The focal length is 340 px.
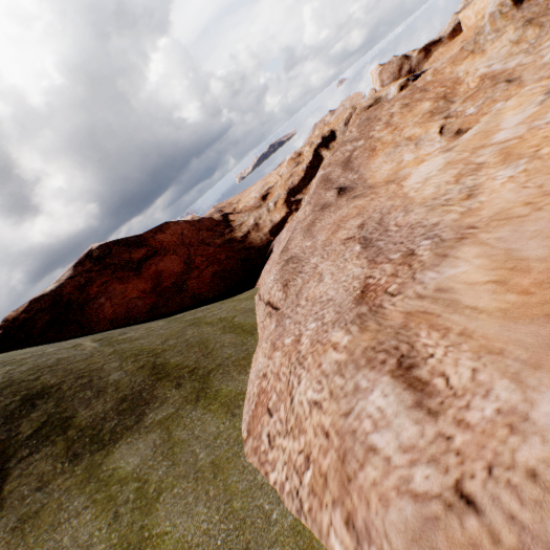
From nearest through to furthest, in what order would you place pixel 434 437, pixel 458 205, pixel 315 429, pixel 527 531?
pixel 527 531
pixel 434 437
pixel 315 429
pixel 458 205

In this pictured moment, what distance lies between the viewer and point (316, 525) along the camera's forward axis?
478 centimetres

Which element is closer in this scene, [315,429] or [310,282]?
[315,429]

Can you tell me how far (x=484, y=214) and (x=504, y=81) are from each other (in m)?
15.3

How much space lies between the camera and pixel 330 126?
44.9 meters

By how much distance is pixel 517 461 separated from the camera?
328cm

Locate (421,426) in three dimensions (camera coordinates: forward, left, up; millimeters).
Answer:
(4303, -1931, -1992)

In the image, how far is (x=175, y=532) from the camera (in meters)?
6.20

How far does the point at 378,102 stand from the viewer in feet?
105

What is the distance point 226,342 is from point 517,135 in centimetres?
1174

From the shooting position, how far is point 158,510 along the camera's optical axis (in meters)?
6.90

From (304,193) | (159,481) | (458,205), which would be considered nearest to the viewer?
(159,481)

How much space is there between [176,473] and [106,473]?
2.22 metres

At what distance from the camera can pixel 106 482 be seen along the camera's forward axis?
8.33 m

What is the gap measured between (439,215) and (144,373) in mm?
10975

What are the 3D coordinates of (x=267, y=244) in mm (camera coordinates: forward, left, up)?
(30874, 609, 2793)

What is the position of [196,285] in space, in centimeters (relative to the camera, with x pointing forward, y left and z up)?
(2698, 619, -83)

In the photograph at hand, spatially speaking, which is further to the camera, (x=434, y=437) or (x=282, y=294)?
(x=282, y=294)

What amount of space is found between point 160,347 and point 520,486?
1314 cm

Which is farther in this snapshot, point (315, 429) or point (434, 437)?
point (315, 429)

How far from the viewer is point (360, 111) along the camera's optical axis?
32.2 metres

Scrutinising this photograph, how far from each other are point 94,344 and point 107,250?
431 inches

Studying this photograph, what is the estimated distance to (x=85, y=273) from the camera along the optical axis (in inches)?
955
